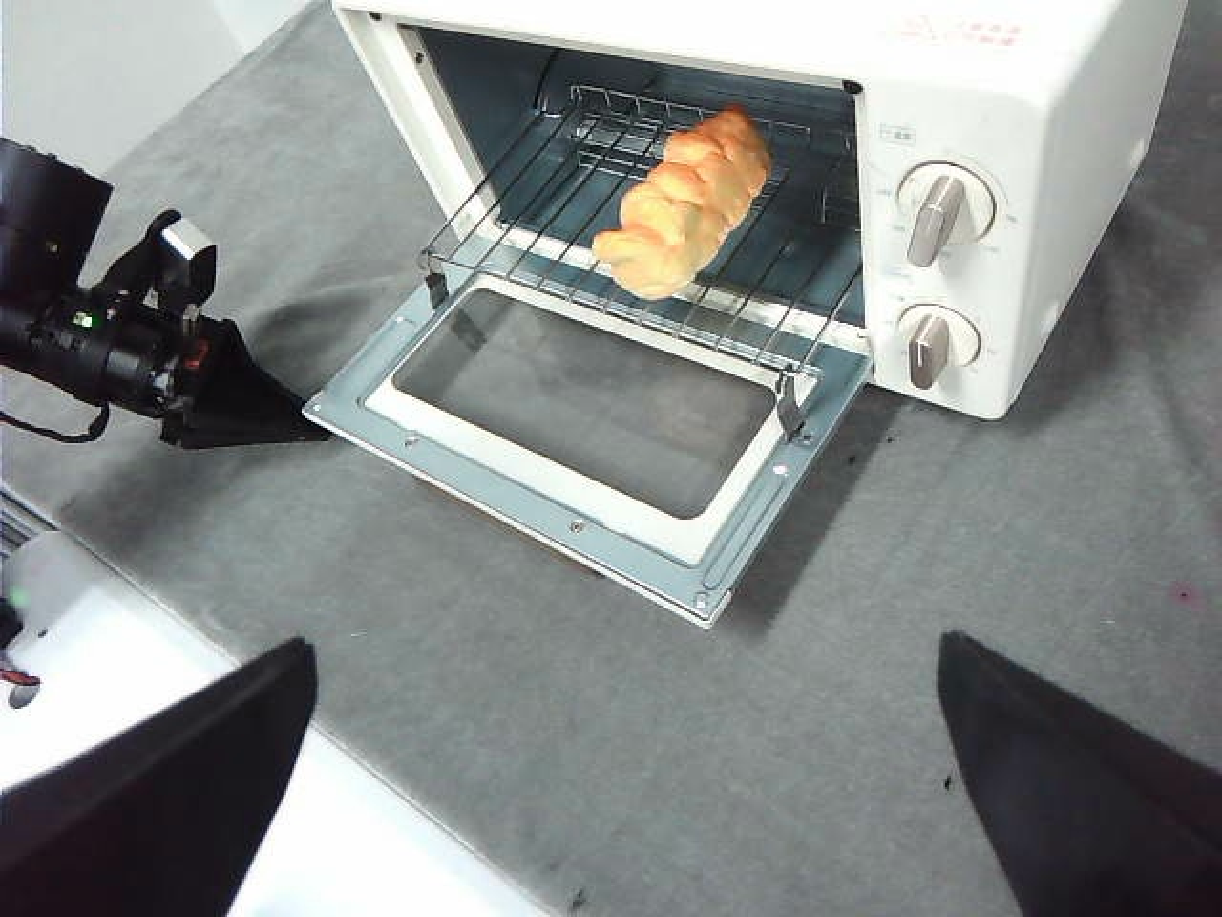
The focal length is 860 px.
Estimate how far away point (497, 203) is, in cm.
54.2
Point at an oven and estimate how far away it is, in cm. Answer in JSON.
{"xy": [1032, 172], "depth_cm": 29.8}
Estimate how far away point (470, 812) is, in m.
0.395
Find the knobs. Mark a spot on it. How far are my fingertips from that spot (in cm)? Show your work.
Where the fingertips would meet: pixel (633, 662), depth ~ 12.3 cm
Knobs: pixel (930, 209), depth ~ 31.5 cm
Forward = object depth - fingertip depth = 31.5 - 12.3 = 19.2 cm
Right of the fingertips ~ 11.0 cm
Down from the fingertips ~ -12.0 cm
Total distance = sqrt(forward**2 + right**2 + down**2) = sqrt(19.2**2 + 11.0**2 + (-12.0)**2) = 25.2 cm
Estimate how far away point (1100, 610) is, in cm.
37.8
